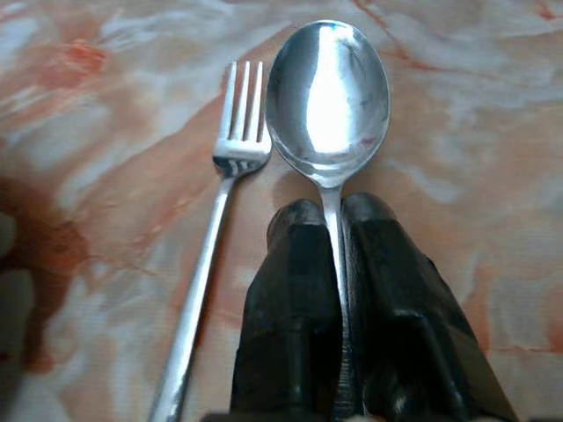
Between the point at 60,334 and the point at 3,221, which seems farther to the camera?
the point at 3,221

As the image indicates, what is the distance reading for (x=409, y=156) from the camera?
14.8 cm

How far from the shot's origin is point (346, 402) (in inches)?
2.93

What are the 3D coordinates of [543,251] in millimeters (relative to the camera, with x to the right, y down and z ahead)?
(90, 14, 123)

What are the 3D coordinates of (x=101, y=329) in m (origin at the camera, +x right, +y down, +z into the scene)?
(-0.058, 0.038, 0.113)

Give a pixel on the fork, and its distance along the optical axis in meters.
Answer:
[211, 246], 0.123 meters

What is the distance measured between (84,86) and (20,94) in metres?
0.031

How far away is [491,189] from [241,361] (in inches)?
4.78

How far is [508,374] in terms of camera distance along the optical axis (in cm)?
10.2

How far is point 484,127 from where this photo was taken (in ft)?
0.515

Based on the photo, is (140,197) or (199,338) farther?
(140,197)

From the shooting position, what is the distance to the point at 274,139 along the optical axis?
12.5 cm

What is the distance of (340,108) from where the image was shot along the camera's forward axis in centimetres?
11.8

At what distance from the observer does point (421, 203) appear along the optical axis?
134 millimetres

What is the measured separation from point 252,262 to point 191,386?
0.042 meters

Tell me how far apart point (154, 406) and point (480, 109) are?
175 millimetres

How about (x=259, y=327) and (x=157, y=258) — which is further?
(x=157, y=258)

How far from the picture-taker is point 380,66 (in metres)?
0.118
